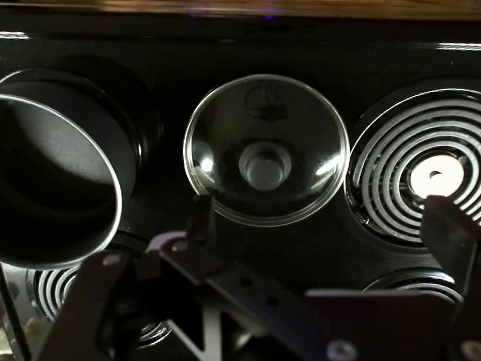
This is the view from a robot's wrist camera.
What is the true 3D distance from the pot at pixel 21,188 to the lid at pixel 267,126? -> 30.4 centimetres
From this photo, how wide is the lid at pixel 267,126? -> 19.5 centimetres
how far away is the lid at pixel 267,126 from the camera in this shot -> 44.1 centimetres
